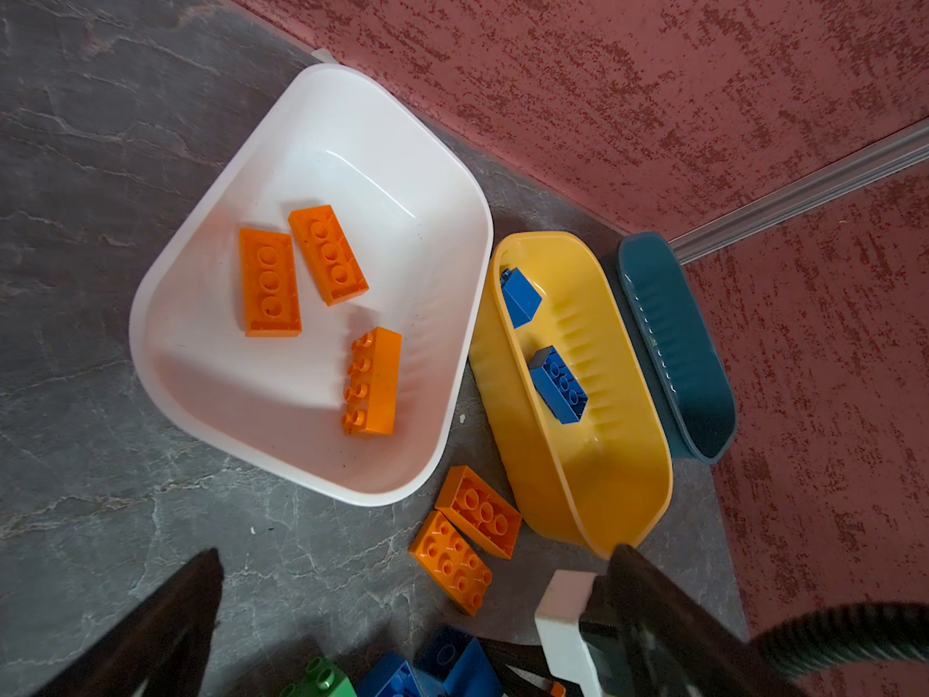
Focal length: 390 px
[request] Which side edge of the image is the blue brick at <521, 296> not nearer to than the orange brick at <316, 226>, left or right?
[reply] Left
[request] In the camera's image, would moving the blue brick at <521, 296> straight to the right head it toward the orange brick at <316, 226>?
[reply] No
